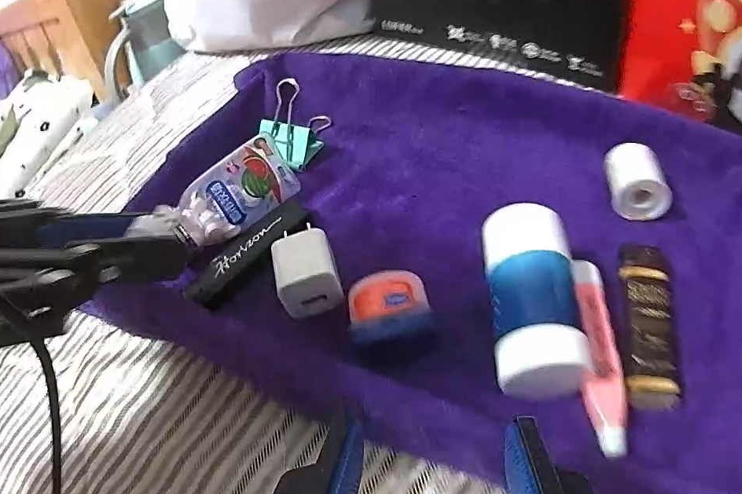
If I exchange the positions of the pink tube and the charger, which way does the pink tube travel in this photo, right or left?
=> left
Working rightmost-first in the camera view, which should be grasped before the other, the charger or the white roll?
=> the white roll
Does the blue-and-white cylinder seen at (535, 299) sit sideways between the dark lighter and the image's left edge?
=> yes
Moving the dark lighter the greatest distance sideways to touch a side border, which border, right or left, would it touch?
=> left
If you crop this photo from the top edge downward, is the pink tube the last of the two to be cut away, compared with the white roll?
=> yes
